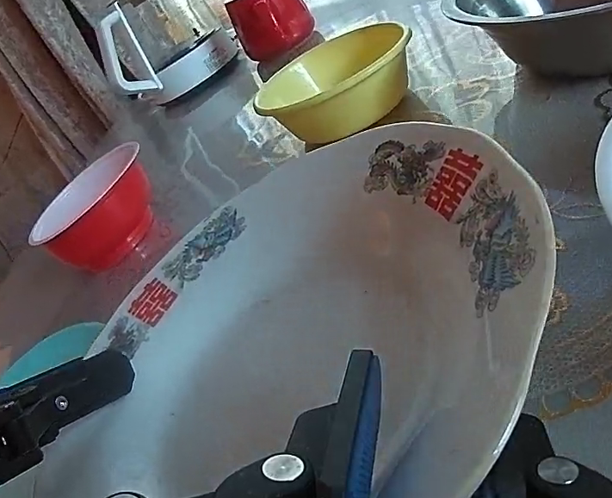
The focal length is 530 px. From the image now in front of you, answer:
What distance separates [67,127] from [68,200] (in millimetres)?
935

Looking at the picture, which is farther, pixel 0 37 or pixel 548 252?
pixel 0 37

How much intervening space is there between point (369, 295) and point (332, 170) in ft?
0.18

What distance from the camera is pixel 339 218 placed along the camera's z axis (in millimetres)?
195

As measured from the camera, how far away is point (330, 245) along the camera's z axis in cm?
19.6

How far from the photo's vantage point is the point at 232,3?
0.56 meters

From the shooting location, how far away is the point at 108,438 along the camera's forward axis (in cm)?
19.1

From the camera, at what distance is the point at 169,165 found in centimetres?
49.2

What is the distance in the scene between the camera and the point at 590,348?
0.473 ft

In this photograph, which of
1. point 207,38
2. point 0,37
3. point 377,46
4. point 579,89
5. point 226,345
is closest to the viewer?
point 226,345

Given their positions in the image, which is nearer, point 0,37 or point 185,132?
point 185,132

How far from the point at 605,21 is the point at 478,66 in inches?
4.80

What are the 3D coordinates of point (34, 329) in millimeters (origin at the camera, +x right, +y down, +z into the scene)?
(-227, 66, 393)

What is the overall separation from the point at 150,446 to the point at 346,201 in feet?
0.40

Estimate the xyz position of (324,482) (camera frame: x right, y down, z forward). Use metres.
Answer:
(0.002, 0.037, 0.078)

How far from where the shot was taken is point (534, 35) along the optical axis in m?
0.23

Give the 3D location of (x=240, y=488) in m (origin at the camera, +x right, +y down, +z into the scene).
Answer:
(-0.011, 0.037, 0.076)

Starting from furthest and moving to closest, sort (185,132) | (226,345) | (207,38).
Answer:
(207,38) → (185,132) → (226,345)

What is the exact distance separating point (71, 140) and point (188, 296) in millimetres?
1200

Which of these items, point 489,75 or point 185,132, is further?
point 185,132

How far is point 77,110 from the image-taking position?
119.6 centimetres

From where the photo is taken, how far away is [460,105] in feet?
0.97
